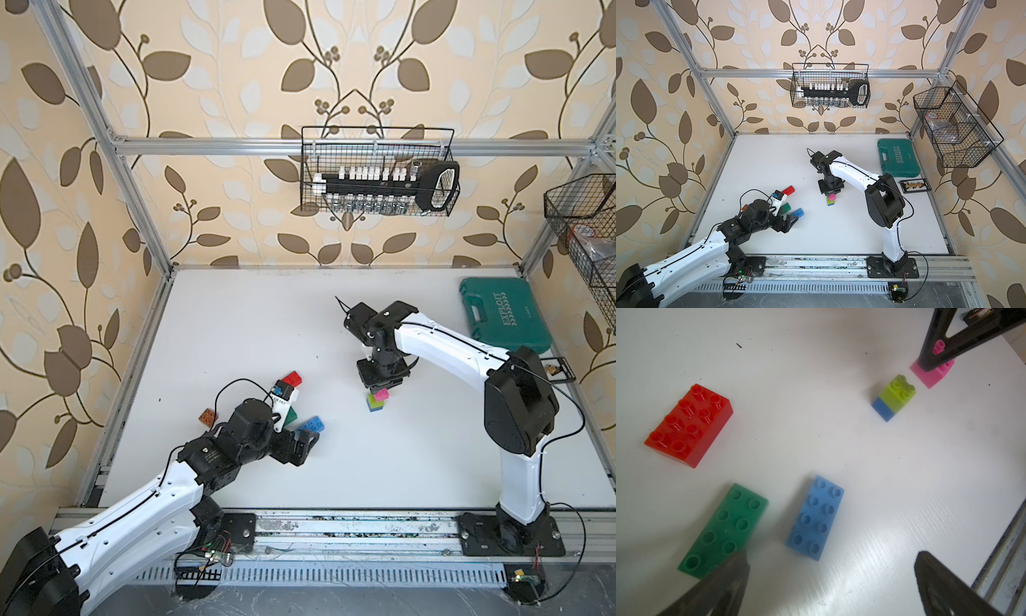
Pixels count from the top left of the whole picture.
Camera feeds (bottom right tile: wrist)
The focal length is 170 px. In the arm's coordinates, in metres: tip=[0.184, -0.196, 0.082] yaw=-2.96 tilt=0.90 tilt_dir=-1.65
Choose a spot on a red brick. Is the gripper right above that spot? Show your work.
Red brick: pixel (689, 423)
Going straight down, the gripper lands at: (812, 552)
Error right in the picture ≈ -0.106 m
Error up in the picture ≈ 0.091 m
Picture right, in the arm's axes = (cos(yaw), sin(yaw)) = (cos(-2.96), sin(-2.96)) = (-0.984, -0.181)
Picture up, in the arm's axes = (-sin(yaw), cos(yaw)) = (0.181, -0.984)
Move = error right × picture right + error up × picture up = -0.106 × (-0.984, -0.181) + 0.091 × (0.181, -0.984) = (0.121, -0.070) m
New position = tip + move = (0.184, -0.196) + (0.121, -0.070) = (0.305, -0.266) m
Length of the move = √(0.121² + (-0.070)²) = 0.140 m
Lined up (within 0.02 m)? 0.140 ≥ 0.02, so no
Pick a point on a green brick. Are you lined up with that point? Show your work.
Green brick: pixel (724, 527)
Going straight down, the gripper lands at: (812, 552)
Error right in the picture ≈ -0.067 m
Error up in the picture ≈ 0.017 m
Picture right, in the arm's axes = (cos(yaw), sin(yaw)) = (cos(-2.96), sin(-2.96)) = (-0.984, -0.181)
Picture up, in the arm's axes = (-sin(yaw), cos(yaw)) = (0.181, -0.984)
Move = error right × picture right + error up × picture up = -0.067 × (-0.984, -0.181) + 0.017 × (0.181, -0.984) = (0.069, -0.005) m
New position = tip + move = (0.184, -0.196) + (0.069, -0.005) = (0.253, -0.201) m
Length of the move = √(0.069² + (-0.005)²) = 0.069 m
Lined up (within 0.02 m)? 0.069 ≥ 0.02, so no
